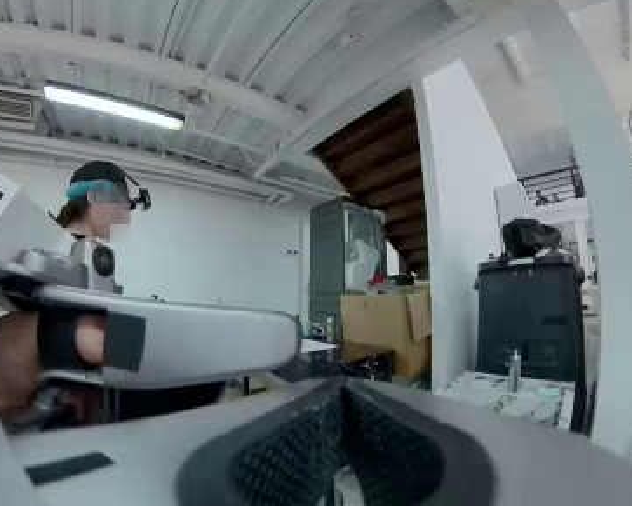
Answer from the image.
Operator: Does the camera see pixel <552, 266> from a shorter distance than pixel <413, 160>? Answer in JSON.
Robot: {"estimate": true}
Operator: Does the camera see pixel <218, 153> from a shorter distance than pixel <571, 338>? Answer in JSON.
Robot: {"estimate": false}
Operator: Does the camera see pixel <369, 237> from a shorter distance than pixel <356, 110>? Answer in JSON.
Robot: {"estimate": false}
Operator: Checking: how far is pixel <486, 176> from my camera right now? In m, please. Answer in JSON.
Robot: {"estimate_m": 2.20}
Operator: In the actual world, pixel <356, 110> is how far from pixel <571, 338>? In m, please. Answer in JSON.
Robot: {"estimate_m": 2.13}
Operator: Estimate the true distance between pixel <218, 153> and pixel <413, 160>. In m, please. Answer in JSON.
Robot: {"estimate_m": 2.34}
